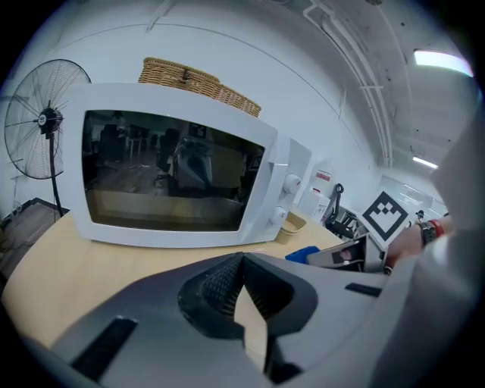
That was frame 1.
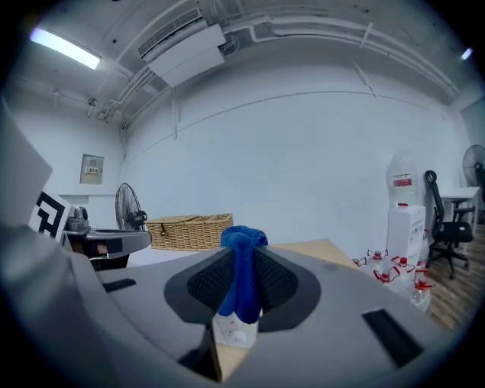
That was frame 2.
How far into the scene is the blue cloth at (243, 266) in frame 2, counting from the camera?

103 millimeters

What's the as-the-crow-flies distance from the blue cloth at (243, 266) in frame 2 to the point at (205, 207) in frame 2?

1203 millimeters

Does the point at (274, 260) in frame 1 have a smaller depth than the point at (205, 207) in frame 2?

yes

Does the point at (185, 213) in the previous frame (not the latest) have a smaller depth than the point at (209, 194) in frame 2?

yes

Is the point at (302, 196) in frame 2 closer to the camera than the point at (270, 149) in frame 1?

no

